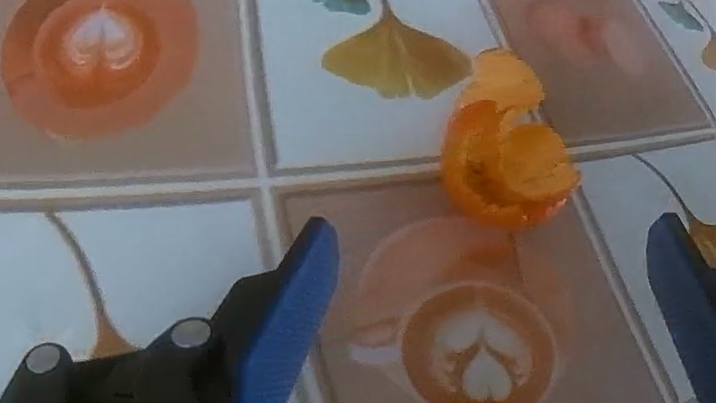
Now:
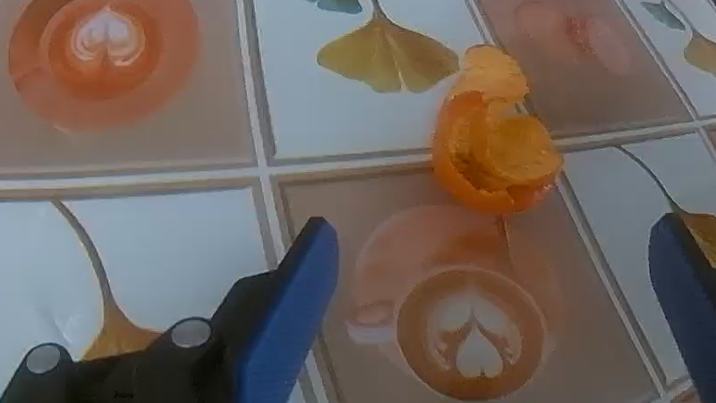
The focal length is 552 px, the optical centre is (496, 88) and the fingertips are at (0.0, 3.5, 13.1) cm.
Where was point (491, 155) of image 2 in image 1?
[503, 168]
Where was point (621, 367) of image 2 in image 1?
[632, 388]
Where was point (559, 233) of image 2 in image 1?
[573, 249]
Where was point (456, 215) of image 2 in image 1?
[464, 229]
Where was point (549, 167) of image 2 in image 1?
[565, 182]
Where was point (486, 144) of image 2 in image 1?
[498, 156]
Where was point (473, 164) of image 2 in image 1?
[485, 177]
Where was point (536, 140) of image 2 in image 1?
[550, 150]
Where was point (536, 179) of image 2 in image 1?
[551, 194]
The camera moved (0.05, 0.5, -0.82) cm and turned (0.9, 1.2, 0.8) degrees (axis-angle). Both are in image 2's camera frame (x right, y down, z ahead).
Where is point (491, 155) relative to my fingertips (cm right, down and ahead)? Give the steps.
Same point in image 1: (503, 168)
Lens distortion: small
Corrected for the turn = (503, 168) rotated by (-0.9, -1.2, -0.8) degrees = (493, 177)
Parallax in y = 177 − 155 = 22 px
Pixels from centre = 177 − 88 = 89 px
Depth = (focal length × move down − pixels from centre × move ahead) ÷ parallax = (552 × 0.5 − 89 × (-0.82)) ÷ 22 = (276 − (-72.98)) ÷ 22 = 348.98 ÷ 22 = 15.9 cm
Right of the camera = (x − centre x) × depth ÷ focal length = (491 − 496) × 15.9 ÷ 552 = -0.1 cm
Down from the camera = (y − centre y) × depth ÷ focal length = (155 − 88) × 15.9 ÷ 552 = 1.9 cm
From the fingertips = (right, down, depth) − fingertips = (-0.1, 1.9, 15.9) − (0.0, 3.5, 13.1) = (-0.1, -1.6, 2.8) cm
Is that point where the fingertips would close? no
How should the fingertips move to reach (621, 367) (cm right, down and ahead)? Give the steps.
Same point in image 1: (632, 388)
Lens distortion: too large to triangulate
Depth ≈ 15.1 cm
Right of the camera ≈ 3.9 cm
Down from the camera ≈ 8.6 cm
From the fingertips = (right, down, depth) − fingertips = (3.9, 8.6, 15.1) − (0.0, 3.5, 13.1) = (3.9, 5.1, 2.0) cm
Is that point where the fingertips would close? no
